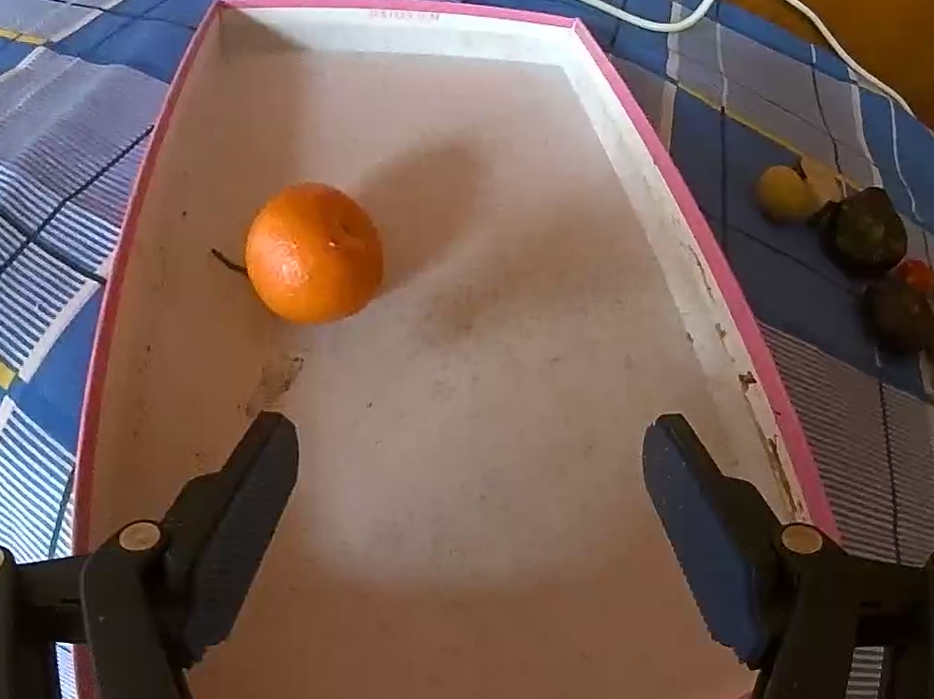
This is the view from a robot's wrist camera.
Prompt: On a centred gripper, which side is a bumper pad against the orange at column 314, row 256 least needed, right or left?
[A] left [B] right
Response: B

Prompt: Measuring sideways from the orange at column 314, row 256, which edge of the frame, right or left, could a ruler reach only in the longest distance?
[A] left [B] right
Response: B

